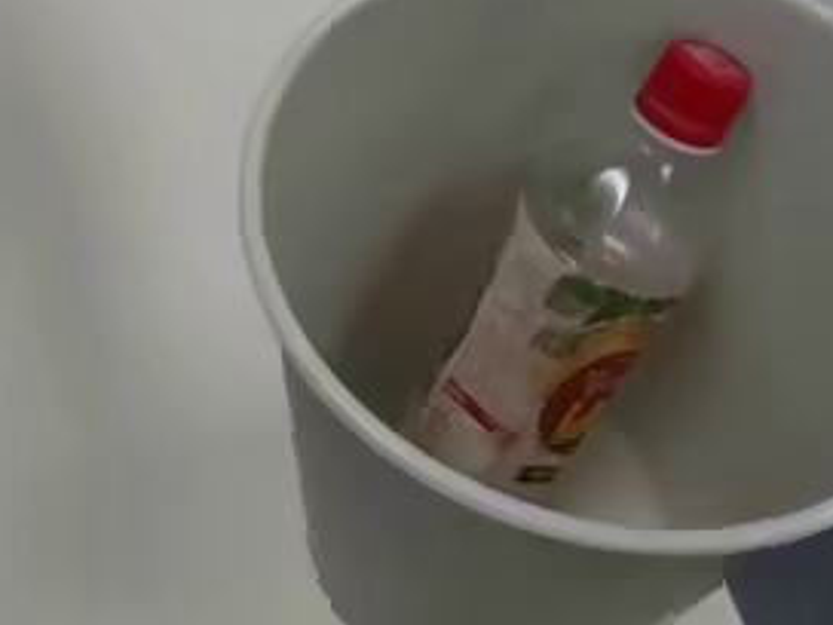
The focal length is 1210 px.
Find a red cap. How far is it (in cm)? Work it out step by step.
Location: (699, 96)
Endpoints: (652, 68), (737, 118)
Size in the image = sqrt((737 - 652)^2 + (118 - 68)^2) = 99 px
True size: about 3.1 cm
Distance from the camera = focal length * true size / size in the image = 1210 * 3.1 / 99 = 37.9 cm
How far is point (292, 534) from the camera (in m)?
0.525
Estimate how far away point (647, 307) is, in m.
0.405
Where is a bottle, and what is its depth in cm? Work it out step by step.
Location: (589, 265)
Endpoints: (515, 224), (679, 302)
Size in the image = sqrt((679 - 515)^2 + (302 - 224)^2) = 182 px
True size: about 6.1 cm
Distance from the camera = focal length * true size / size in the image = 1210 * 6.1 / 182 = 40.6 cm
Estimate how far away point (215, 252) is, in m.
0.591
